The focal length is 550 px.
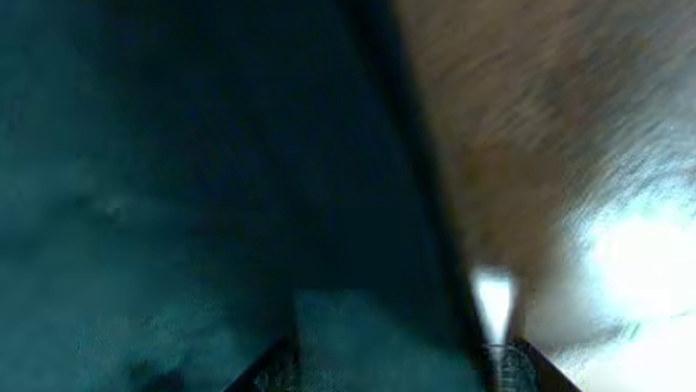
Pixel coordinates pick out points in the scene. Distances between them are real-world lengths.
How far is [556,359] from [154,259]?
73mm

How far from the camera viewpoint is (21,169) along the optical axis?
9.6 centimetres

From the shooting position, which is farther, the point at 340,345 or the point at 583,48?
the point at 340,345

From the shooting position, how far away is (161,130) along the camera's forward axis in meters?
0.09

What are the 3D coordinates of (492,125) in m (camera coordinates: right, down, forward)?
(0.021, -0.010, 0.076)

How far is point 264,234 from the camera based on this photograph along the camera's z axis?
9.3cm

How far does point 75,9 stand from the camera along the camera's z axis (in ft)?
0.26

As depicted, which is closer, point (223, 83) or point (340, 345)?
point (223, 83)

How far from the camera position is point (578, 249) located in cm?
8.2

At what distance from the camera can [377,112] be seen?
0.08 metres

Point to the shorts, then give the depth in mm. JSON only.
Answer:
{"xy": [114, 137], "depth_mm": 89}

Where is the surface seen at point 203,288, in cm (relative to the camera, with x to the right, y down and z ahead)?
(-2.5, 1.6, 10.1)

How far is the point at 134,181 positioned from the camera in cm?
9.3

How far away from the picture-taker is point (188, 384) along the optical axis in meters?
0.11

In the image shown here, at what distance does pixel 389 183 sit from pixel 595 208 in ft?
0.10

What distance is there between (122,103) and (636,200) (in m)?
0.08

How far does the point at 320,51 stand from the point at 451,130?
0.02 meters
